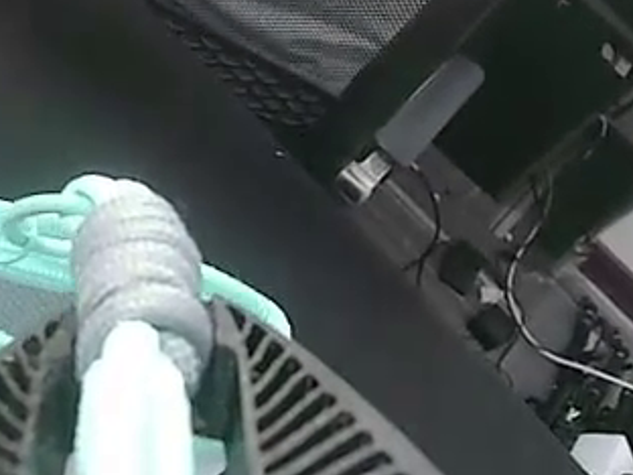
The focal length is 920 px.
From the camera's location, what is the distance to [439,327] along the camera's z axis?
1.733 feet

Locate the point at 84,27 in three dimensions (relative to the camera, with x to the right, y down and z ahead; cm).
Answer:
(-13.3, -12.0, 51.3)

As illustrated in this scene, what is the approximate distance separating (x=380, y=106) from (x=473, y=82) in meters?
0.245

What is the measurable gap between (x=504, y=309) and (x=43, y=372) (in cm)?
129.1

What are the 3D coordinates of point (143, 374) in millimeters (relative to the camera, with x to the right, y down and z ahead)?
(-21, 16, 110)

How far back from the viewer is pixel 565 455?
527 millimetres

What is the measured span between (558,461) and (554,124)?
956 mm

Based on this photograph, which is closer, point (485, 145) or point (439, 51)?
point (439, 51)

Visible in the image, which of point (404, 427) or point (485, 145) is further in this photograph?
point (485, 145)

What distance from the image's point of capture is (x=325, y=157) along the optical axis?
698 millimetres

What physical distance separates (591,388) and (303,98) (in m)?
0.818

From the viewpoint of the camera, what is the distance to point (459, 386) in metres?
0.512

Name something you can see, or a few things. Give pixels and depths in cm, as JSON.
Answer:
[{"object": "dark desk", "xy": [593, 15], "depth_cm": 128.0}]

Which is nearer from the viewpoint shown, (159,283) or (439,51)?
(159,283)

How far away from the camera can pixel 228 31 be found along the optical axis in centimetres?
67.3

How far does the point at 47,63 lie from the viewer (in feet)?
1.586

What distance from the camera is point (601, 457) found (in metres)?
1.181

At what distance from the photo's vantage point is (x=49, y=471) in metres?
0.098
